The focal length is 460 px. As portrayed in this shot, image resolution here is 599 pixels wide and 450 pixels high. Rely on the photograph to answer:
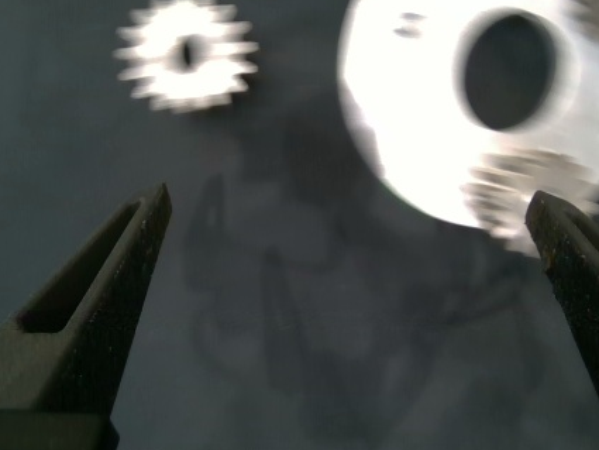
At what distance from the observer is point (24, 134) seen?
20.1 centimetres

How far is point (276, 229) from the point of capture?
0.697ft

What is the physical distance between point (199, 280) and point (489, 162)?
143 millimetres

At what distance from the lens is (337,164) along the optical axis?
0.206 metres

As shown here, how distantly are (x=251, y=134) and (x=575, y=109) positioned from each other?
144 millimetres

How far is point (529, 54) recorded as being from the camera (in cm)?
19.6

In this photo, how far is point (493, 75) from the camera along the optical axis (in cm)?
19.8

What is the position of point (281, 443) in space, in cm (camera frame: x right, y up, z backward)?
(-0.9, -11.3, -23.9)

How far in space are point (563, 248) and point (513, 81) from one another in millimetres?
122

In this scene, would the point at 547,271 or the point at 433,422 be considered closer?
the point at 547,271

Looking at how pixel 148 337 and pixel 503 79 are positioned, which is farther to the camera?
pixel 148 337

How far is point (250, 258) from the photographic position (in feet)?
0.707

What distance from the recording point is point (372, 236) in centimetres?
21.4

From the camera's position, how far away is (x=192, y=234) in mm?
212

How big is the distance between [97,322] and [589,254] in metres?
0.099

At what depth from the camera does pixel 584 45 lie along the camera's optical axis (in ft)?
0.624

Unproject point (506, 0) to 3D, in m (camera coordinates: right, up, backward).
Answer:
(0.087, 0.094, -0.186)

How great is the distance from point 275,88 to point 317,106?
20mm

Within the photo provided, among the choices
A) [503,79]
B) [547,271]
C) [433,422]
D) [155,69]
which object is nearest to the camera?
[547,271]

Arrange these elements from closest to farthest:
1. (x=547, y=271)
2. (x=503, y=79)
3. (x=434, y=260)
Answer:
1. (x=547, y=271)
2. (x=503, y=79)
3. (x=434, y=260)

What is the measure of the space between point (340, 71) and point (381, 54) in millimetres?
19

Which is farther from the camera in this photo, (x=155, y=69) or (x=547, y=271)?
(x=155, y=69)

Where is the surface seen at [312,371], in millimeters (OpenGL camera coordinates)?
(6, -73, -230)
